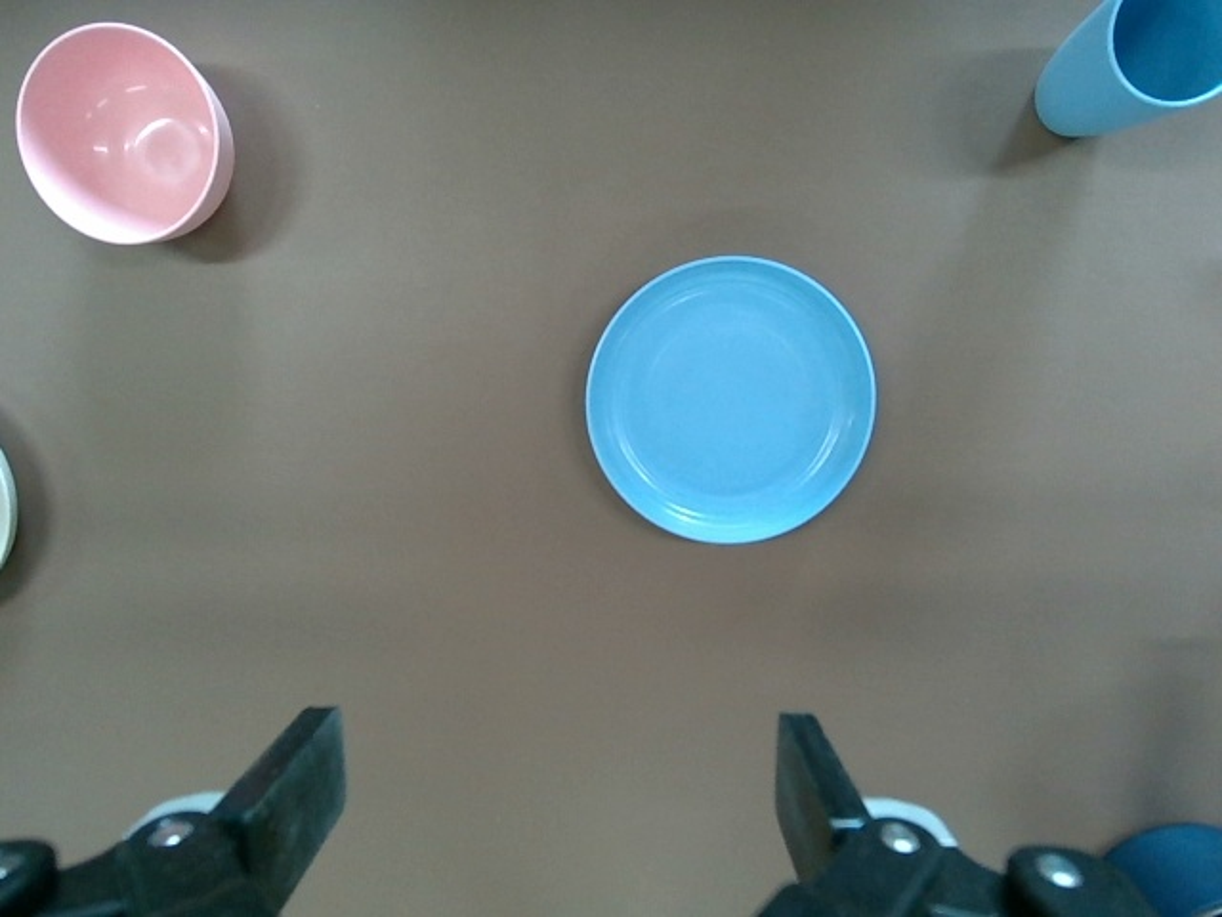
> Measured side to side, is the sky-blue plate larger than 3.7 inches?
Yep.
> Estimate the distance from the camera to the sky-blue plate. Roughly is fine. Spell it out.
Twenty-one inches.
